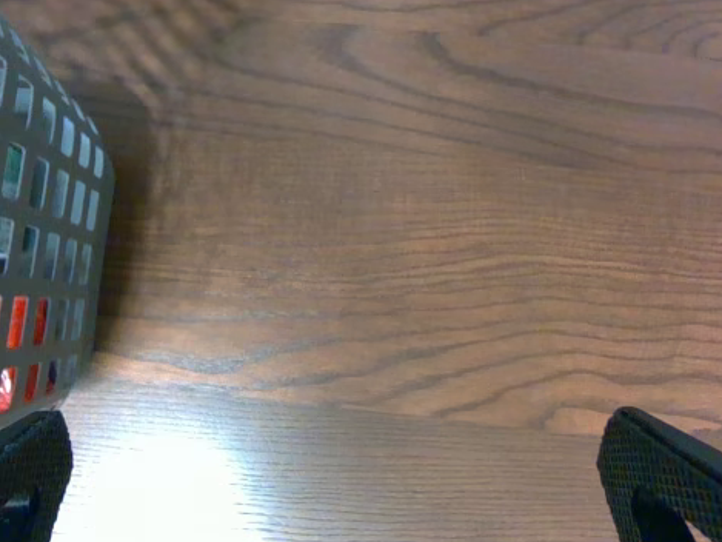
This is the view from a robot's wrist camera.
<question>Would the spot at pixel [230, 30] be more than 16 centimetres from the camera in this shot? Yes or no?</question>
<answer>Yes.</answer>
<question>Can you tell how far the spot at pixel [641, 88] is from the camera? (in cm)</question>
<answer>About 38.6 centimetres.</answer>
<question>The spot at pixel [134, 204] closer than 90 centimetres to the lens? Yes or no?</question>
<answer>Yes.</answer>
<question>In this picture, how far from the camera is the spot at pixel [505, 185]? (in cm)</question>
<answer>About 37.6 centimetres.</answer>
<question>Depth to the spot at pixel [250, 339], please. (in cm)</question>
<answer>About 36.1 centimetres.</answer>
